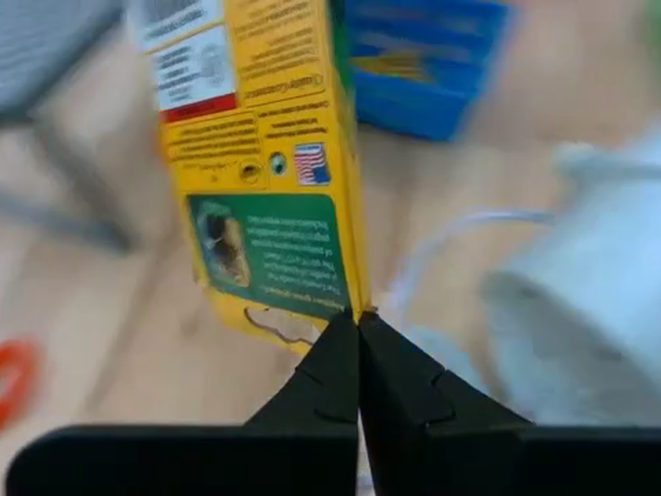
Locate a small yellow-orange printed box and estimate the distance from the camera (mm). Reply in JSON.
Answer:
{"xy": [265, 164], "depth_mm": 112}

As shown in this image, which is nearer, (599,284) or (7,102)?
(599,284)

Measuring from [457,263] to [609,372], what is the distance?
0.173 m

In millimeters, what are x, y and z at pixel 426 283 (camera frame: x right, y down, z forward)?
(62, 23, 292)

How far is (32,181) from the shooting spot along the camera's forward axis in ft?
1.203

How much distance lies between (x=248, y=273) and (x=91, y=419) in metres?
0.197

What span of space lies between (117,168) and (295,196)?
0.314 m

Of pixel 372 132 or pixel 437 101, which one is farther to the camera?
pixel 372 132

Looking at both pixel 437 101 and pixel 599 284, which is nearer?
pixel 599 284

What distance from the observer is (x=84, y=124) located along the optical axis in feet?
1.313

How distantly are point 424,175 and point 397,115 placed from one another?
0.050 meters

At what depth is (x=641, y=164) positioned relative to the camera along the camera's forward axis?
149 millimetres

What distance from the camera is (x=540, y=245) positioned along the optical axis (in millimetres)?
157

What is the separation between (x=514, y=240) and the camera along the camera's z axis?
305mm

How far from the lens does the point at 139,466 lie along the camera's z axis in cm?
3.5

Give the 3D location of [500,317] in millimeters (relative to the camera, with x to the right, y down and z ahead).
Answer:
(63, 26, 167)

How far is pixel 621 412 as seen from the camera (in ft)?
0.433

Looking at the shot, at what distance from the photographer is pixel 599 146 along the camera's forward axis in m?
0.343
